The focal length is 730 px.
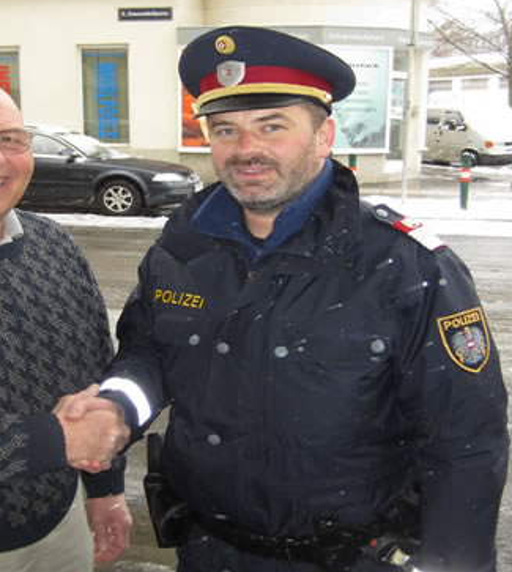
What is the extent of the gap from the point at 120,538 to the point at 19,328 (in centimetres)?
84

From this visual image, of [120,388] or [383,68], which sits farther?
[383,68]

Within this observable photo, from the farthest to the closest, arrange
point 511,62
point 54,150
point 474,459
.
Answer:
point 511,62 > point 54,150 > point 474,459

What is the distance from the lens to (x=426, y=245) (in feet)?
5.64

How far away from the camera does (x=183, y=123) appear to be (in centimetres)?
1619

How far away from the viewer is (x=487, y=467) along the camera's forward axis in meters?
1.63

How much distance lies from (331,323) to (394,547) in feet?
1.83

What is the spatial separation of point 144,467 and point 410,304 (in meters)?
2.75

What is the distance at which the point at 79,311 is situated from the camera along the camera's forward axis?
1.95 metres

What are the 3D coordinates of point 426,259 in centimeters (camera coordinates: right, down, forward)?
(39, -6, 170)

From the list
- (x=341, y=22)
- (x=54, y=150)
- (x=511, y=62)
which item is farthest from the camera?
(x=511, y=62)

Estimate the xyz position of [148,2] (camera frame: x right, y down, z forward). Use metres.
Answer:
(-2.39, -6.33, 15.75)

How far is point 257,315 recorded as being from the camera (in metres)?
1.72

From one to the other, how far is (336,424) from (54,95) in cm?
1633

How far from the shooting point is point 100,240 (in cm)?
1004

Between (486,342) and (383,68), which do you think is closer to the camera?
(486,342)

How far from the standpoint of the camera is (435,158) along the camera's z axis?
22555 mm

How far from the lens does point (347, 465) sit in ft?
5.62

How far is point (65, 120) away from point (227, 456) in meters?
16.1

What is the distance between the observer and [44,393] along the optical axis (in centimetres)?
180

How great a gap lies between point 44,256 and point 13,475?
599mm

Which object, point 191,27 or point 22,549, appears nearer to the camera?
point 22,549

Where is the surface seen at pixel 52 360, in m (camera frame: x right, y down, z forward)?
(-0.51, 0.18, 1.82)
